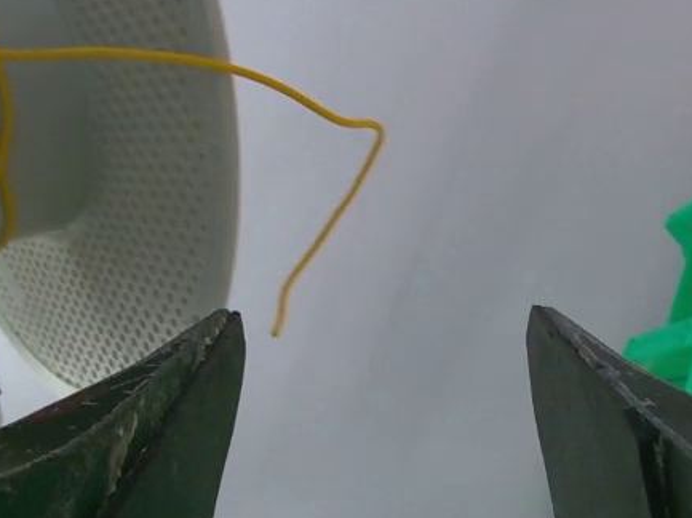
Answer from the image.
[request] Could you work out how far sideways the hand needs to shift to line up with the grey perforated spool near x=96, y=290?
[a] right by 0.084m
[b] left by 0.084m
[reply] b
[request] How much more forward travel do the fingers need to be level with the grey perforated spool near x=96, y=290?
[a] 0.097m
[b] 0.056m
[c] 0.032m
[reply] c
